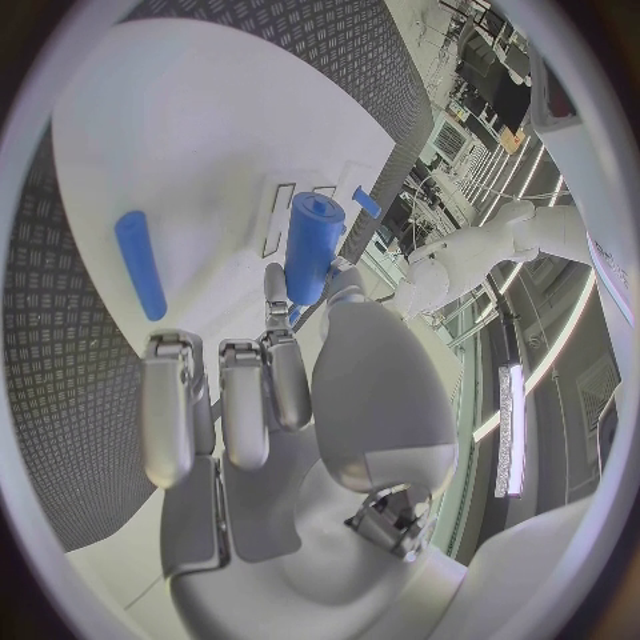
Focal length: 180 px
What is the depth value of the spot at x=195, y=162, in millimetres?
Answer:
64mm.
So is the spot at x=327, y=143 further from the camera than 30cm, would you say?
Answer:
Nope.
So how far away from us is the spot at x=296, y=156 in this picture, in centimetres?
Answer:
11.4cm.
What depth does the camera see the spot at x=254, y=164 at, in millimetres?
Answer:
92mm.
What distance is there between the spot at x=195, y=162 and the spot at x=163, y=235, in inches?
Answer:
1.4in.
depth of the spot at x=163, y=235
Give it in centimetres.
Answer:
7.2cm.
